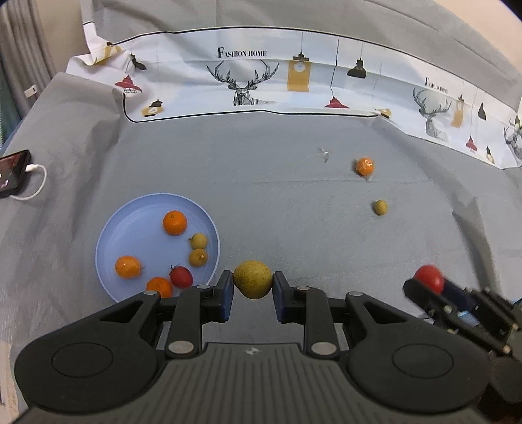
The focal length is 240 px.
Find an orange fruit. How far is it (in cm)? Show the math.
Location: (175, 221)
Opposite edges: (162, 223), (187, 223)
Size in pixels = 187 - 162 = 25 px
Actual size: about 3.8 cm
Depth = focal length * actual size / size in pixels = 240 * 3.8 / 25 = 36.5 cm
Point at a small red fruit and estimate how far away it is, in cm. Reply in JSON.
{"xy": [182, 279], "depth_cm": 31.7}
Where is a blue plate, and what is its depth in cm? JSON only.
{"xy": [134, 231], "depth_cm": 36.2}
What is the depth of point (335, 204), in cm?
43.5
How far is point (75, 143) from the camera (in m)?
0.32
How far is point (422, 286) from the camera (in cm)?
15.3
